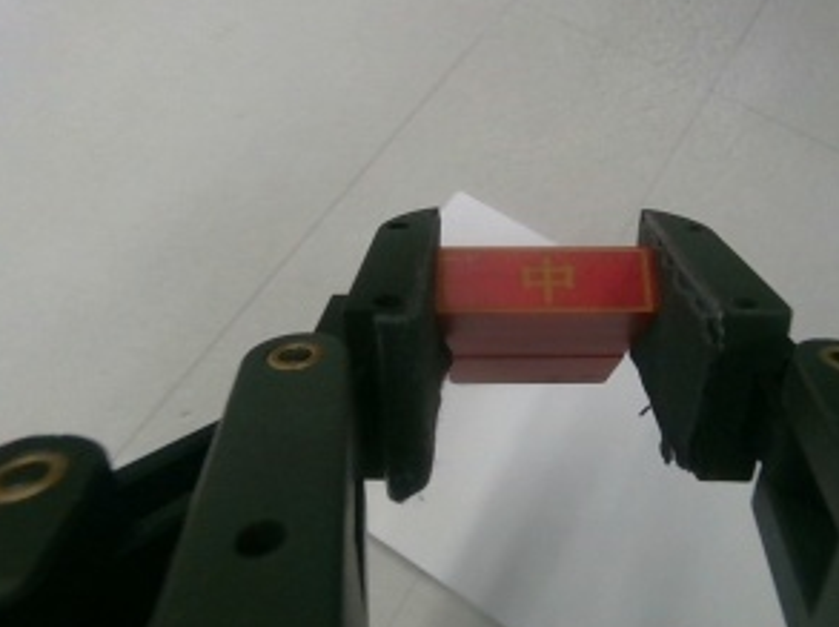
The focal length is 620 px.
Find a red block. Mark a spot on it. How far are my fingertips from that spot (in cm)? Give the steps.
Where the fingertips would meet: pixel (523, 294), depth: about 10.8 cm
Red block: pixel (542, 310), depth: about 8.2 cm
Ahead = object depth - fingertip depth = 8.2 - 10.8 = -2.6 cm
Right of the fingertips: about 0.1 cm
Down from the fingertips: about 0.3 cm
Straight-line distance = sqrt(ahead^2 + right^2 + down^2) = sqrt((-2.6)^2 + 0.1^2 + 0.3^2) = 2.6 cm
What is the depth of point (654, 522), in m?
0.18
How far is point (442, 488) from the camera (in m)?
0.18
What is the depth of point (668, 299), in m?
0.08
